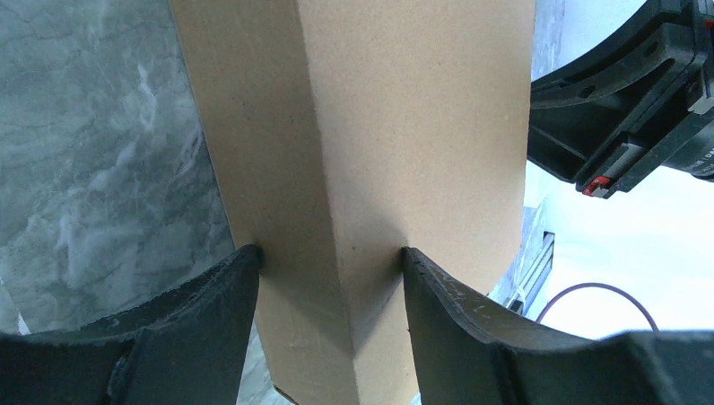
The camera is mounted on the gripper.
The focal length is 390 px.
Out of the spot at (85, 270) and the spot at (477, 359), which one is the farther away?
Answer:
The spot at (85, 270)
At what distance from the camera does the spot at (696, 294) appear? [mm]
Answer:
~575mm
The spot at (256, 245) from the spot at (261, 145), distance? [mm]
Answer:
~42mm
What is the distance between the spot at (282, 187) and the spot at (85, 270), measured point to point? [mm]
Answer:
~66mm
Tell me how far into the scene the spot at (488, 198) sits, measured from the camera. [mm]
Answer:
~205mm
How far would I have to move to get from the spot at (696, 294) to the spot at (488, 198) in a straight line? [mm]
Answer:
~584mm
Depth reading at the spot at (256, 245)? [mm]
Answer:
~144mm
